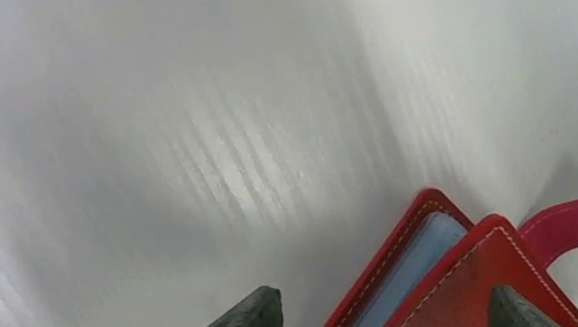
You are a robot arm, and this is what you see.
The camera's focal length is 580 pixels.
Q: Report the depth value at the point at 352,202. [meters] Reply in plain English.
A: Roughly 0.174 m.
Q: What distance is the point at 148,295 from the camera at in meters? Reply in plain English.
A: About 0.154 m.
Q: What's the 3D distance the point at 150,144 to the point at 245,194 in meters? Reply in plain English.
A: About 0.027 m.
Q: Measure the straight-line distance from the point at 449,269 to the point at 307,7. [meters] Reply in plain English.
A: ~0.082 m
